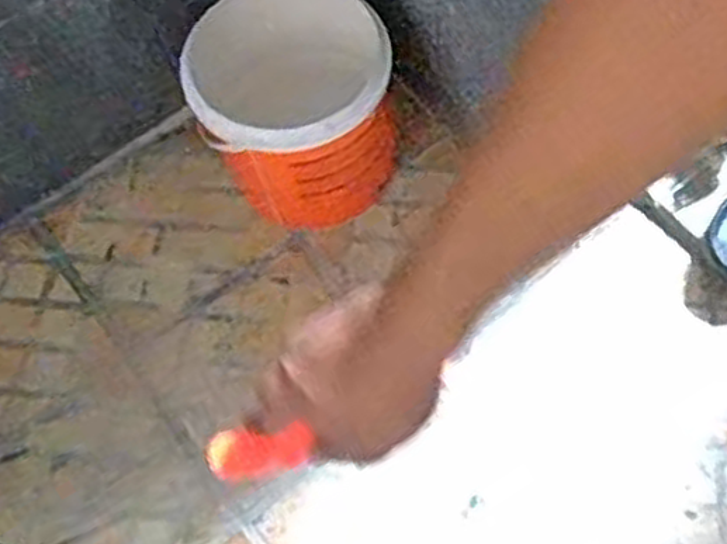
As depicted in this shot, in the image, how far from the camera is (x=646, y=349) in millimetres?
944

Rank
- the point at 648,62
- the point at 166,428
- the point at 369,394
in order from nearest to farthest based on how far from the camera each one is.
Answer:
the point at 648,62
the point at 369,394
the point at 166,428

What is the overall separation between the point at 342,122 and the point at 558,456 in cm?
37.5

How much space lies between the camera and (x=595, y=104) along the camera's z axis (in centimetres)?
35.2

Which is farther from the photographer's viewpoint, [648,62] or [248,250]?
[248,250]

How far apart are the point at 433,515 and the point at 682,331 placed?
0.305m

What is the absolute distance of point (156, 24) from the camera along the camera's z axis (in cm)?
99.3

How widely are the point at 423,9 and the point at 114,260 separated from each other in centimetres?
42.1

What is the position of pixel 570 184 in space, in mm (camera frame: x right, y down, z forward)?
(83, -35, 374)

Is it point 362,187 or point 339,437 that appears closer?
point 339,437

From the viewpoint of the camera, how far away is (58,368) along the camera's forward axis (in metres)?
1.012

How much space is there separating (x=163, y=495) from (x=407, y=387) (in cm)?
53.8

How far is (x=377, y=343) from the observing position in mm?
453

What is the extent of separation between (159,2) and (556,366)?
1.770ft

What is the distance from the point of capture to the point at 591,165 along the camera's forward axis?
36.4cm

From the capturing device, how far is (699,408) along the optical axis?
0.916 metres

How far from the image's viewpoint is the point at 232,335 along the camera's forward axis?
1009 millimetres

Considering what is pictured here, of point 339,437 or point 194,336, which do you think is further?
point 194,336

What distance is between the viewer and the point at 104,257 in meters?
1.062

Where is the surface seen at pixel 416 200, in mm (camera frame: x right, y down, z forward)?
(58, -77, 1018)

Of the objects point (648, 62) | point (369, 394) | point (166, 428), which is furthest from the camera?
point (166, 428)

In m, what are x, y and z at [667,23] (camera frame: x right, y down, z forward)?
(0.108, -0.088, 0.323)

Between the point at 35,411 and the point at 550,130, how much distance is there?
752mm
